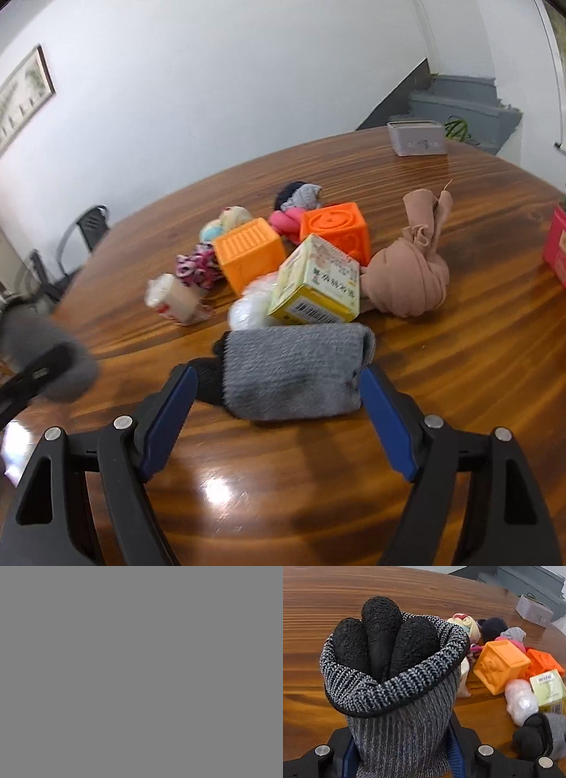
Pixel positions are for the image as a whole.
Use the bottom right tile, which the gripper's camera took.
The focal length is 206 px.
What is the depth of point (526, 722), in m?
0.191
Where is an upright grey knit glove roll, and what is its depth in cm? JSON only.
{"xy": [401, 724], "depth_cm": 7.1}
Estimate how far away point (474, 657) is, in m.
0.279
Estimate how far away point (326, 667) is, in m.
0.075
